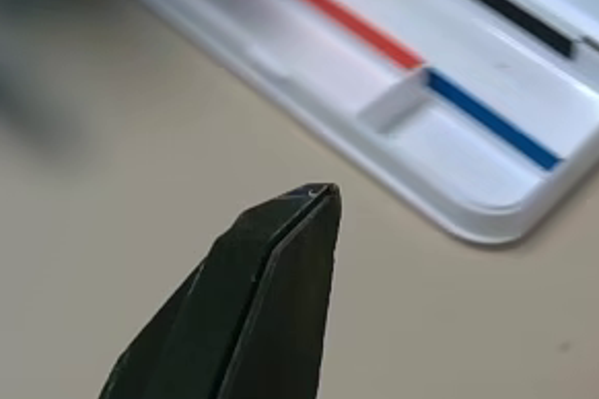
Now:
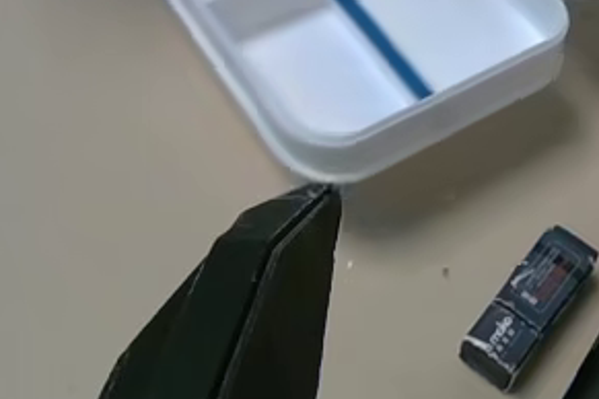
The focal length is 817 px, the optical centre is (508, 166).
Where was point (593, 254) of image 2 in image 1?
out of view
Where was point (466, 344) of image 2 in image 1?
out of view
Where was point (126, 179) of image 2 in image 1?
out of view
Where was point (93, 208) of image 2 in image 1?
out of view
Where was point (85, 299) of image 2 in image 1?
out of view
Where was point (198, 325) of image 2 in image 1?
on the gripper
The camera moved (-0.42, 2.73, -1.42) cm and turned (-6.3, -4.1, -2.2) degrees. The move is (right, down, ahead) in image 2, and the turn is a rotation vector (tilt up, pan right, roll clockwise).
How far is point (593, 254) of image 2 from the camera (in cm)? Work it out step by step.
Same point in image 1: out of view, so can't triangulate
Depth ≈ 21.9 cm
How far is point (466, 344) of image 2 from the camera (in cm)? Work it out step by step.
Same point in image 1: out of view, so can't triangulate
Depth ≈ 20.5 cm
